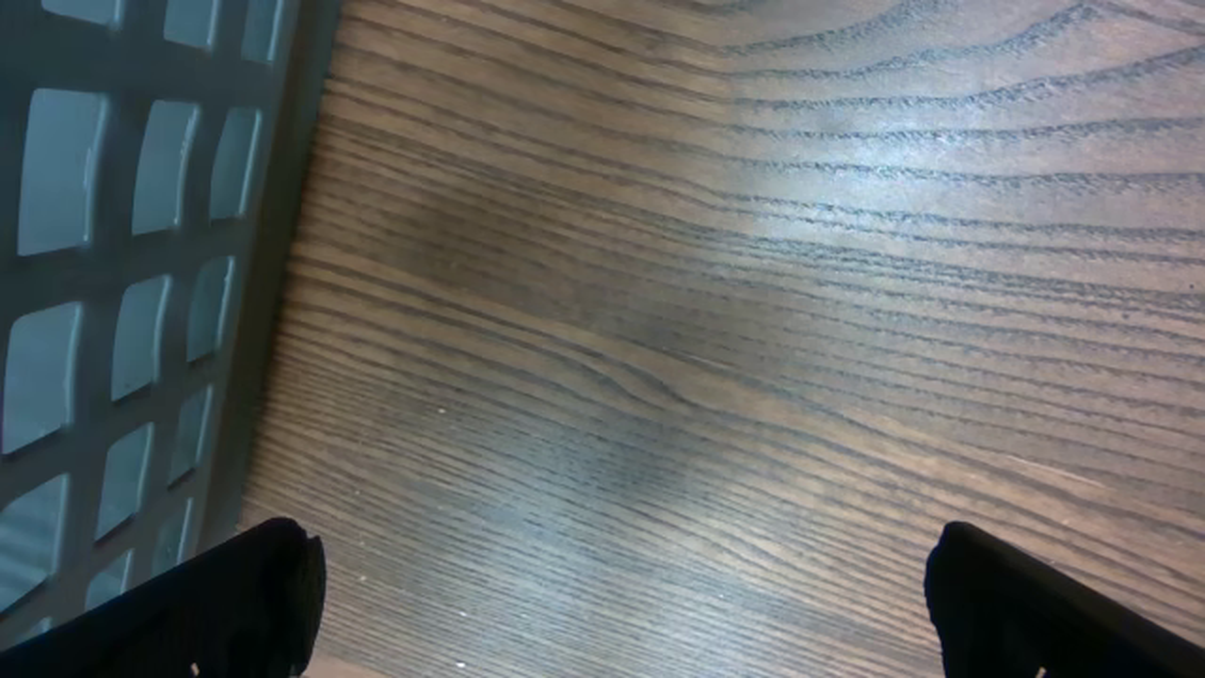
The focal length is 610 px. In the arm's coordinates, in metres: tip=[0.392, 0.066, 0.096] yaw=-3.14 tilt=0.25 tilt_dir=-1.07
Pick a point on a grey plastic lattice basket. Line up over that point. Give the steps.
Grey plastic lattice basket: pixel (160, 91)
Going straight down, the gripper lands at: (641, 370)
Gap right in the picture ≈ -0.081 m
Gap up in the picture ≈ 0.072 m
Picture right, in the arm's axes = (cos(yaw), sin(yaw)) = (cos(-3.14), sin(-3.14)) = (-1.000, -0.002)
Picture up, in the arm's axes = (-sin(yaw), cos(yaw)) = (0.002, -1.000)
Move = gap right · picture right + gap up · picture up = -0.081 · (-1.000, -0.002) + 0.072 · (0.002, -1.000) = (0.081, -0.072) m
New position = tip + move = (0.392, 0.066) + (0.081, -0.072) = (0.473, -0.006) m
Distance to move = √(0.081² + (-0.072)²) = 0.108 m
Lined up already (within 0.02 m)? 0.108 ≥ 0.02, so no
